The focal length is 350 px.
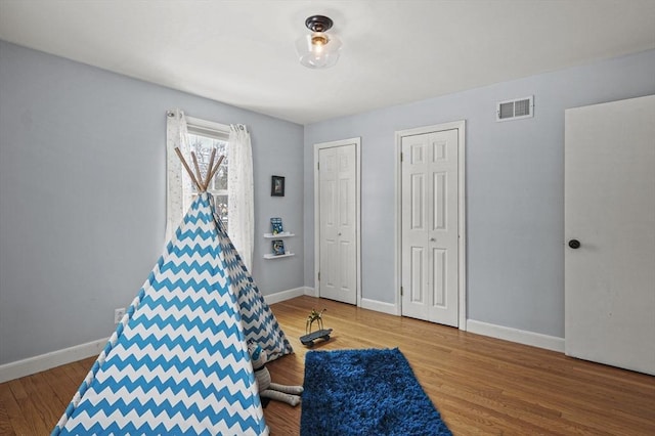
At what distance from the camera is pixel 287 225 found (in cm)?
474

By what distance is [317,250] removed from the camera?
4.86m

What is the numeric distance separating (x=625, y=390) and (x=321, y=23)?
10.3 ft

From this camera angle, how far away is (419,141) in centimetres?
387

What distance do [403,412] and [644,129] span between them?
2.64m

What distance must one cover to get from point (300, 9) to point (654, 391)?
338 centimetres

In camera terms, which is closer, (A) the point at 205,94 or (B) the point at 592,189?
(B) the point at 592,189

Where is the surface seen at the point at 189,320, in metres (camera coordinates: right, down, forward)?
(-0.80, 0.60, 2.05)

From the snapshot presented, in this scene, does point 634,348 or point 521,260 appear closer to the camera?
point 634,348

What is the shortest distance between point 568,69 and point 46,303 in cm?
461

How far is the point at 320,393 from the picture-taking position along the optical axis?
7.62 ft

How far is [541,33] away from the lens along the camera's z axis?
2.42 m

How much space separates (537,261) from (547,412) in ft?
4.62

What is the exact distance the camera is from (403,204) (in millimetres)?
4004

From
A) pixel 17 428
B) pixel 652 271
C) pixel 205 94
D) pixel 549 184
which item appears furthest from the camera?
pixel 205 94

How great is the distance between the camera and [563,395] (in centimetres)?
231

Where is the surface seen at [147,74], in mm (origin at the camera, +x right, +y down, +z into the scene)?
(-1573, -1259, 3092)

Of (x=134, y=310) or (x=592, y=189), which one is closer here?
(x=134, y=310)

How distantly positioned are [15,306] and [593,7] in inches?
170

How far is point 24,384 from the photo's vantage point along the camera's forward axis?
8.10 ft

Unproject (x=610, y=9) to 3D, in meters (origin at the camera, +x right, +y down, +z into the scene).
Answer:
(1.71, -1.26, 2.14)

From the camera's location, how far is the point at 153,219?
3316mm

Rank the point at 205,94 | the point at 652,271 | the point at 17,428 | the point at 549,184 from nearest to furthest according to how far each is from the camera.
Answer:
the point at 17,428 < the point at 652,271 < the point at 549,184 < the point at 205,94
